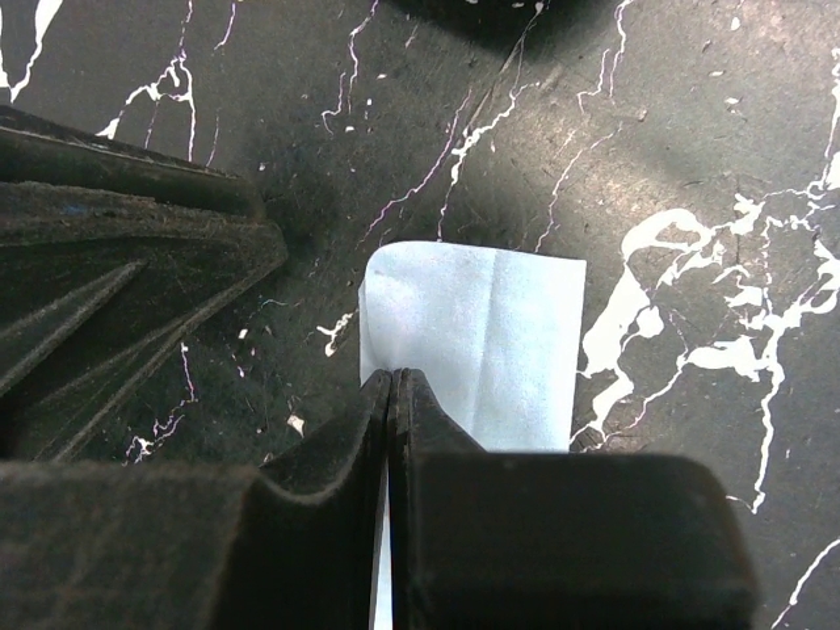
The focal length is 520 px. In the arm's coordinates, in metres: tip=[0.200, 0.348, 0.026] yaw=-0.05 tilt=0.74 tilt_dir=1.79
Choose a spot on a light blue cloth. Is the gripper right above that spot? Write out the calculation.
Light blue cloth: pixel (488, 339)
Spot straight below the gripper: (401, 368)
Offset right in the image: about 0.026 m
Offset up in the image: about 0.011 m
Image right, in the arm's axes = (cos(yaw), sin(yaw)) = (cos(-0.05), sin(-0.05)) = (0.999, -0.050)
Image up, in the arm's axes = (-sin(yaw), cos(yaw)) = (0.050, 0.999)
Move = offset right * image right + offset up * image up = 0.026 * (0.999, -0.050) + 0.011 * (0.050, 0.999) = (0.027, 0.010) m
Goal = tip + move = (0.200, 0.348) + (0.027, 0.010) = (0.227, 0.358) m
Distance to move = sqrt(0.027^2 + 0.010^2) = 0.029 m
Lined up (within 0.02 m)? 0.029 >= 0.02, so no
